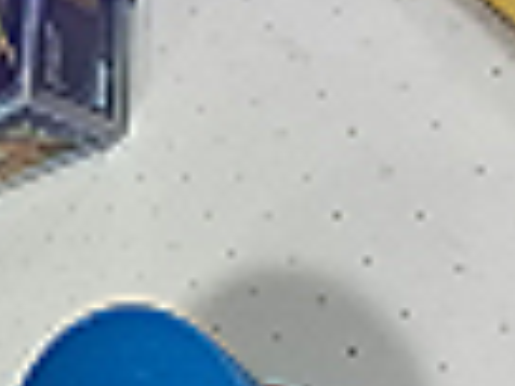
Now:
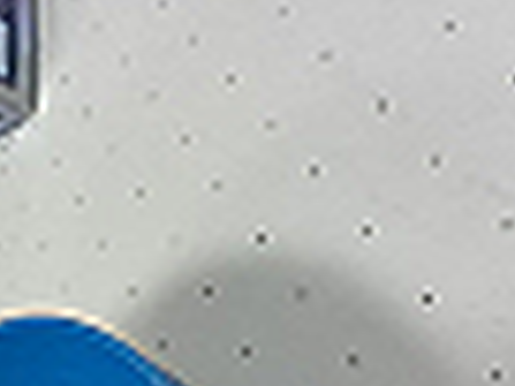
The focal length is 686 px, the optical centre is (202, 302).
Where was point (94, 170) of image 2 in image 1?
[171, 190]
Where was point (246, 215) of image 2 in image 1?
[284, 241]
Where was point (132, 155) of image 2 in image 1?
[201, 183]
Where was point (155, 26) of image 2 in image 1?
[225, 85]
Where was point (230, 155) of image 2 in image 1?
[276, 194]
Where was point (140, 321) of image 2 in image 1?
[201, 309]
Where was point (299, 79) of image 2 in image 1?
[330, 145]
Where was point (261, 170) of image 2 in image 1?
[298, 208]
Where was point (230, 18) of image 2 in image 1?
[284, 90]
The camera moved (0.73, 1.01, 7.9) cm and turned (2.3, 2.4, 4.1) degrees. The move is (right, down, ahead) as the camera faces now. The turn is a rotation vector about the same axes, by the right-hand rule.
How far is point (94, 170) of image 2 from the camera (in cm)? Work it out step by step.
In image 1: (171, 190)
Lens distortion: small
Corrected for the turn = (171, 190) rotated by (-2.3, -2.4, -4.1) degrees = (135, 221)
Disparity in y = 221 - 170 = 51 px
Pixels from centre = 221 - 302 = -81 px
Depth = (focal length × move down - pixels from centre × move ahead) / disparity = (686 × 1.01 - (-81) × 7.9) / 51 = (692.86 - (-639.9)) / 51 = 1332.76 / 51 = 26.1 cm
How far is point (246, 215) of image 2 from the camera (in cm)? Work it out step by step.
In image 1: (284, 241)
Lens distortion: small
Corrected for the turn = (284, 241) rotated by (-2.3, -2.4, -4.1) degrees = (251, 264)
Disparity in y = 264 - 215 = 49 px
Pixels from centre = 264 - 302 = -38 px
Depth = (focal length × move down - pixels from centre × move ahead) / disparity = (686 × 1.01 - (-38) × 7.9) / 49 = (692.86 - (-300.2)) / 49 = 993.06 / 49 = 20.3 cm
